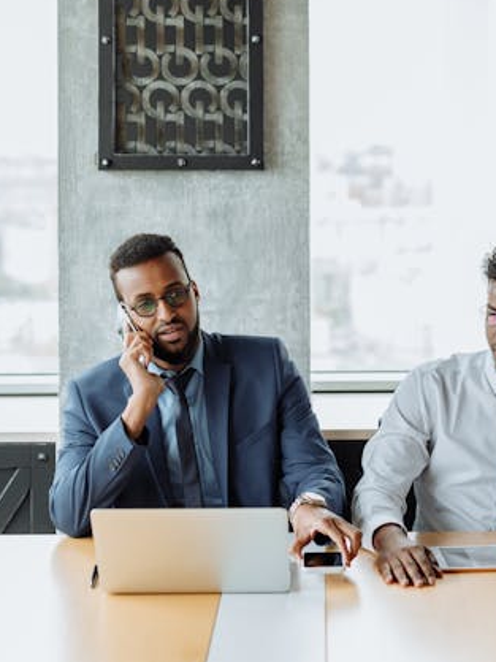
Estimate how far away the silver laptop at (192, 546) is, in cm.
227.9
